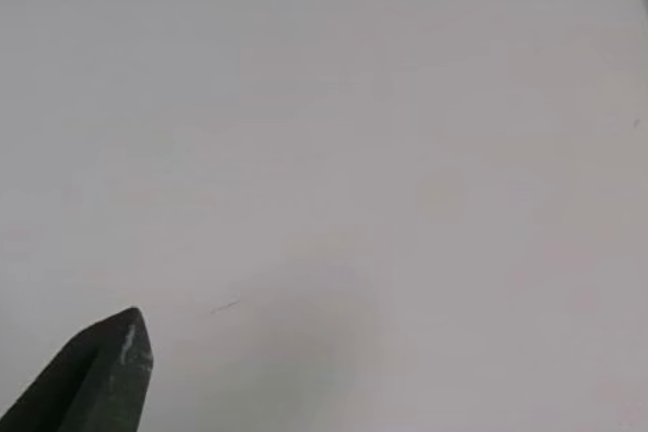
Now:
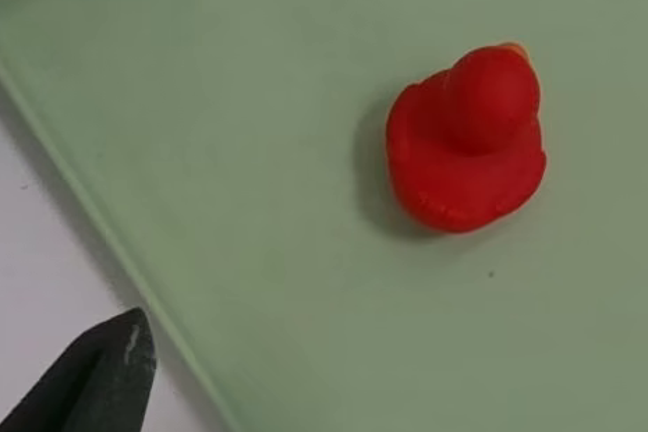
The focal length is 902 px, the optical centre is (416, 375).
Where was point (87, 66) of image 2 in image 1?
out of view
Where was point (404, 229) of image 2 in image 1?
out of view
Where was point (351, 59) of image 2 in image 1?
out of view
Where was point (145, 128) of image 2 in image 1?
out of view
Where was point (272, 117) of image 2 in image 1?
out of view
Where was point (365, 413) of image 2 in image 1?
out of view
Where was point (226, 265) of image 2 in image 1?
out of view
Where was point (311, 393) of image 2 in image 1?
out of view
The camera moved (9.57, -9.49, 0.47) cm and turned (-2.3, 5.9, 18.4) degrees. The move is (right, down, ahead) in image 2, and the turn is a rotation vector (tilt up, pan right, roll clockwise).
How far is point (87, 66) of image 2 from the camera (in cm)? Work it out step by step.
Same point in image 1: out of view, so can't triangulate
Estimated depth ≈ 26.0 cm
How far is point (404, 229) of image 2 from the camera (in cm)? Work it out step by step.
Same point in image 1: out of view, so can't triangulate
Estimated depth ≈ 26.8 cm
